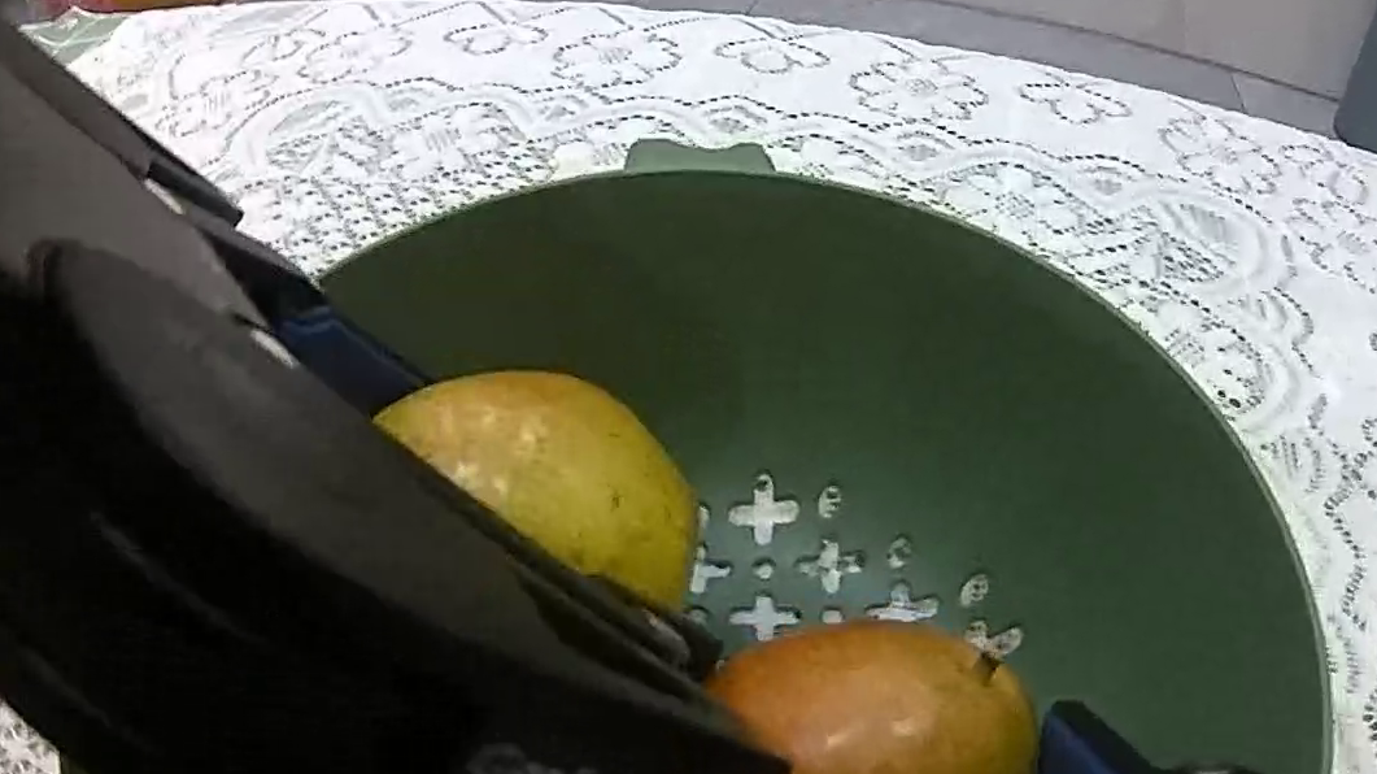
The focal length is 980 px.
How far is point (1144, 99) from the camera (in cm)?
42.7
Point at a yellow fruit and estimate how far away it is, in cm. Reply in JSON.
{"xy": [535, 443], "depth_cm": 15.0}
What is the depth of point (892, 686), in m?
0.126
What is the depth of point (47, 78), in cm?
9.4
